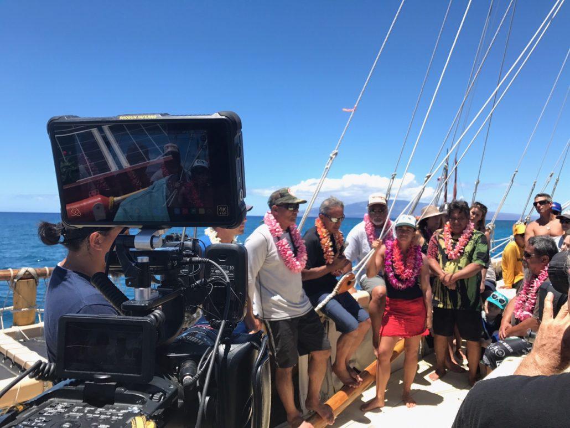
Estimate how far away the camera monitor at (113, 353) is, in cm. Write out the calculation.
Edges: (57, 349), (157, 349)
Real span ≈ 26.2 cm
Span in the image = 157 − 57 = 100 px
Focal length ≈ 420 px
Distance = focal length × real span / span in the image = 420 × 26.2 / 100 = 110.0 cm
